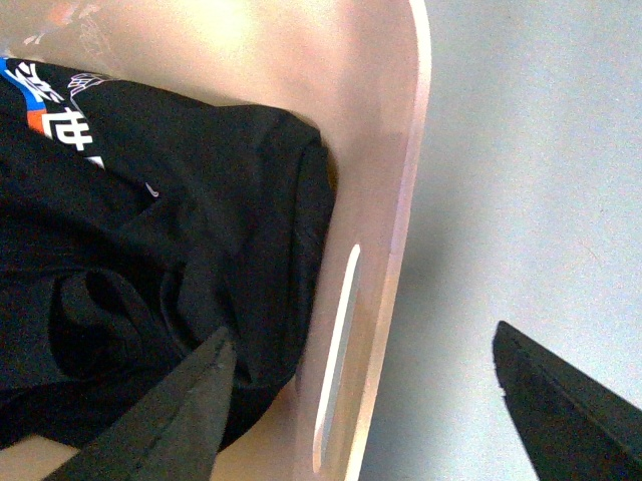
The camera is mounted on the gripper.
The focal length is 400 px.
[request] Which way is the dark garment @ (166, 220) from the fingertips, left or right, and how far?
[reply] left by 106 millimetres
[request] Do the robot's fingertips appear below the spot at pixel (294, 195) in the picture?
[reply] yes
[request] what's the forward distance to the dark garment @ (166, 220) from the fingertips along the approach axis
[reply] 148 millimetres
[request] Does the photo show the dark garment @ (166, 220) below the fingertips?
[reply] no
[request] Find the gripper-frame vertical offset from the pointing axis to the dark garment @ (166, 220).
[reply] down by 42 millimetres
